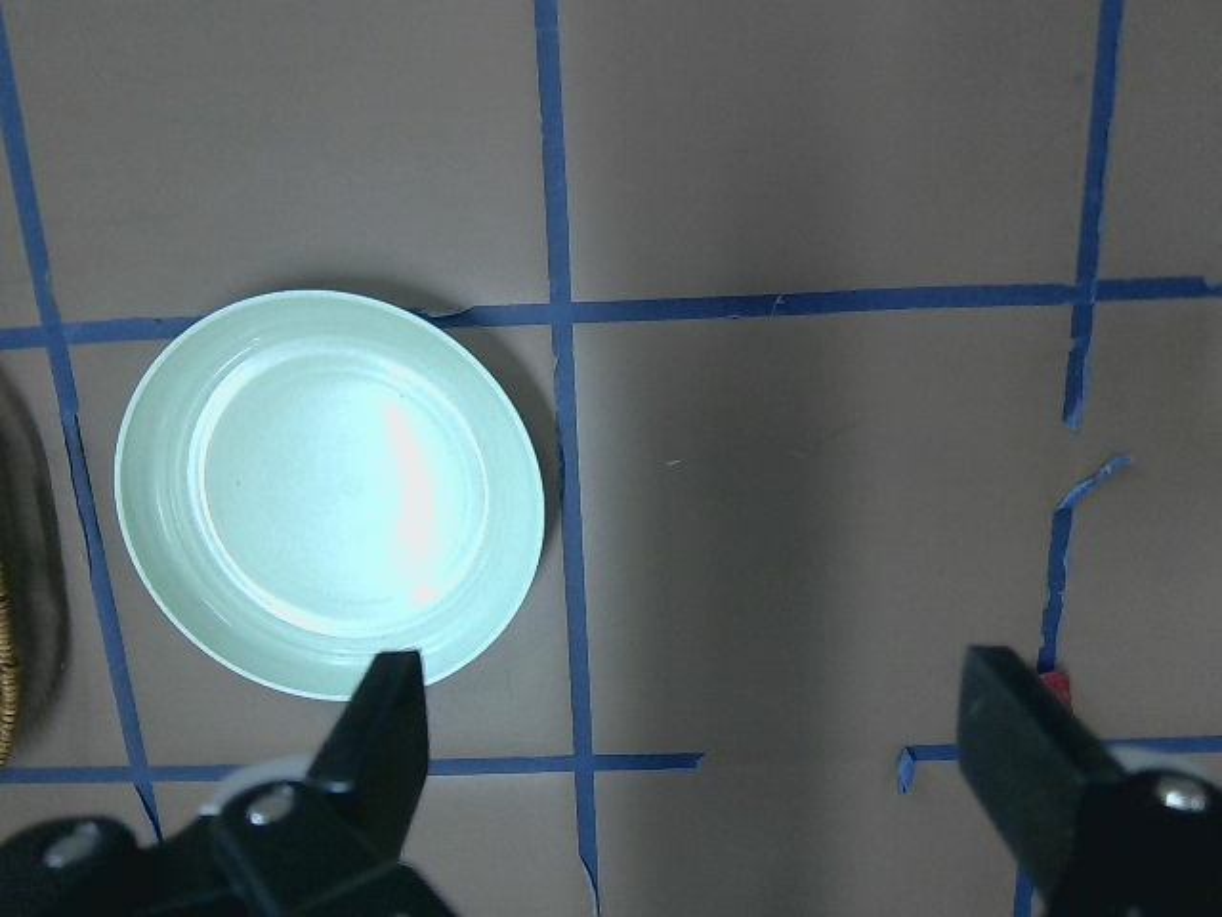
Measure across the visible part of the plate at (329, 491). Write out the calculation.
True span ~ 19.4 cm
Edge pixels: (123, 528), (532, 455)
Span in the image = sqrt((532 - 123)**2 + (528 - 455)**2) = 415 px
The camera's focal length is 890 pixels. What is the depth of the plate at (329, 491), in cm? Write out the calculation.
Distance = focal length * true span / span in the image = 890 * 19.4 / 415 = 41.6 cm
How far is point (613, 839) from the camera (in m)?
0.480
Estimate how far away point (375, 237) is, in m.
0.401
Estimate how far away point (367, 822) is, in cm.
11.3
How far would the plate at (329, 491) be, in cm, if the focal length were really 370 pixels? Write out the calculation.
Distance = focal length * true span / span in the image = 370 * 19.4 / 415 = 17.3 cm
